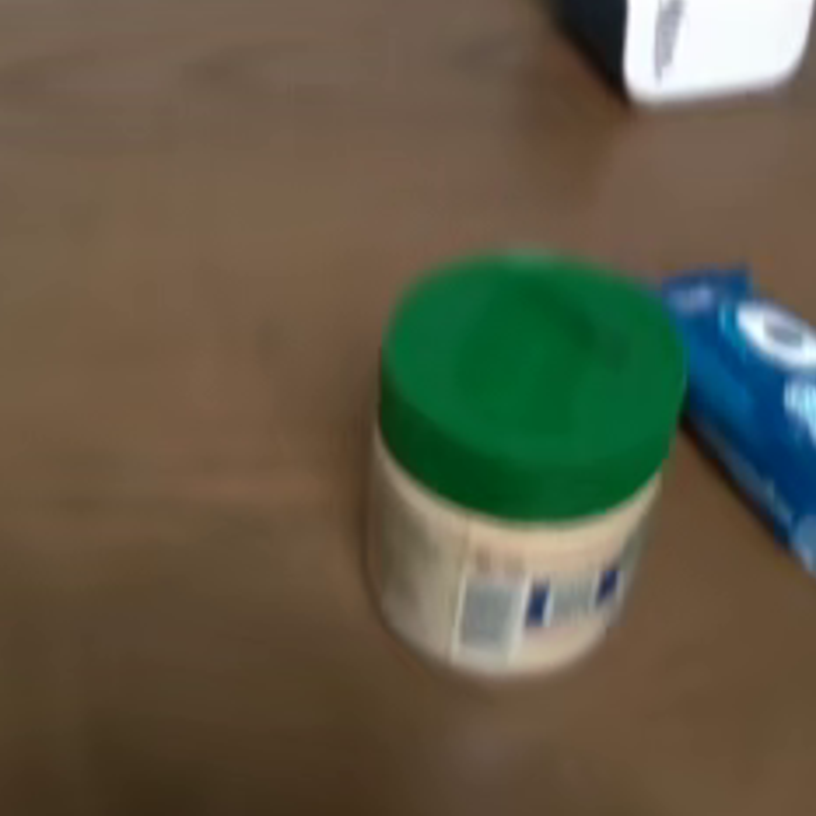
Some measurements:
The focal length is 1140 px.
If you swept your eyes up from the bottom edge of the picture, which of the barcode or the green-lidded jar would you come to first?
the barcode

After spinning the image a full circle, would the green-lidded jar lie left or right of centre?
right

